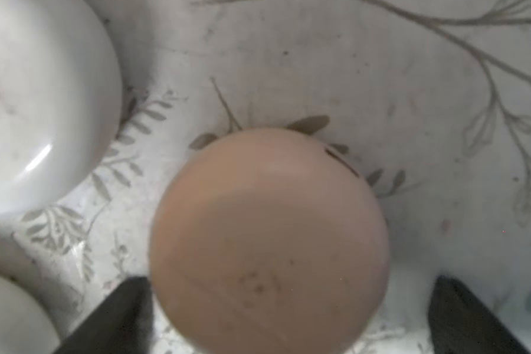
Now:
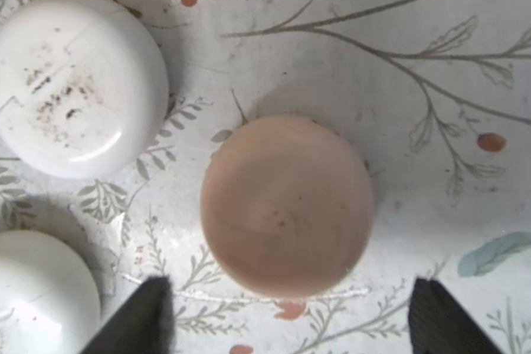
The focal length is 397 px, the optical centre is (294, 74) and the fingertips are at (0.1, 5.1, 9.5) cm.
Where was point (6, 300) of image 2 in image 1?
out of view
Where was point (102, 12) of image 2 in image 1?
out of view
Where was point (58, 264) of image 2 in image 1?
out of view
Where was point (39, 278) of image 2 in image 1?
out of view
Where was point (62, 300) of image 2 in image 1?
out of view
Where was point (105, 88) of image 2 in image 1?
[16, 91]
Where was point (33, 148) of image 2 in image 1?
out of view
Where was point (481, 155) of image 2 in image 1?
out of view
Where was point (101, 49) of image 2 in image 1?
[3, 33]
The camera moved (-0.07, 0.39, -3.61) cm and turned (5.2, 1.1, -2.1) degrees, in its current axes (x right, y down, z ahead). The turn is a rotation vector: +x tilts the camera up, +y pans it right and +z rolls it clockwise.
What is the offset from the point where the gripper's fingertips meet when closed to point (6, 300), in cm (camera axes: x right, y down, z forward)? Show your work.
Same point in image 1: out of view, so can't triangulate
Depth ≈ 11.7 cm
Right of the camera ≈ -8.5 cm
Down from the camera ≈ 6.2 cm
From the fingertips = (right, down, depth) - fingertips = (-8.5, 6.2, 11.7) - (0.1, 5.1, 9.5) = (-8.6, 1.1, 2.2) cm
Between the fingers? no
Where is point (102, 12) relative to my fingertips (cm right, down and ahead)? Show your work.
Same point in image 1: out of view, so can't triangulate
Depth ≈ 10.7 cm
Right of the camera = (x - centre x) · depth / focal length = (102 - 294) · 10.7 / 397 = -5.2 cm
Down from the camera = (y - centre y) · depth / focal length = (12 - 74) · 10.7 / 397 = -1.7 cm
From the fingertips = (right, down, depth) - fingertips = (-5.2, -1.7, 10.7) - (0.1, 5.1, 9.5) = (-5.3, -6.8, 1.2) cm
Between the fingers? no
